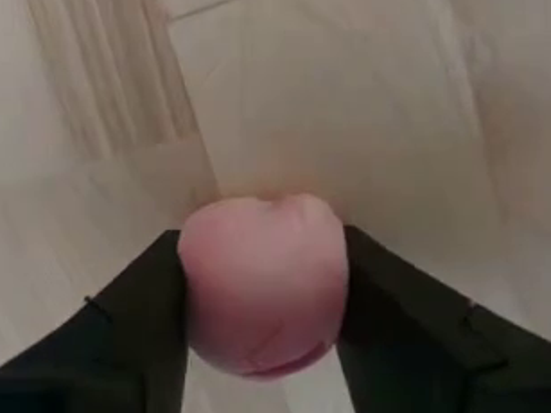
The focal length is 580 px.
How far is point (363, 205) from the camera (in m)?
0.104
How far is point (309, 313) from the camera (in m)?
0.088
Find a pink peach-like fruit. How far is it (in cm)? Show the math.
Position in the image: (264, 281)
Opposite edges: (257, 197), (275, 378)
Size in the image = sqrt((275 - 257)^2 + (378 - 197)^2) = 182 px
True size ≈ 2.9 cm
Depth = focal length * true size / size in the image = 580 * 2.9 / 182 = 9.2 cm
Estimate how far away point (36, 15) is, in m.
0.108
